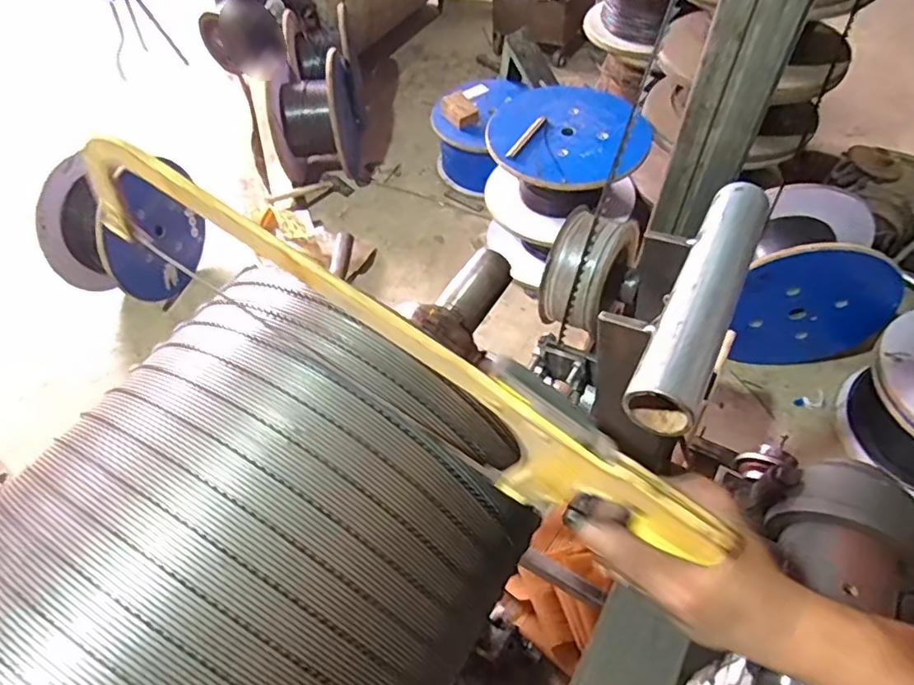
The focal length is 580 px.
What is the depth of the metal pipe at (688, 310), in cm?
31.4
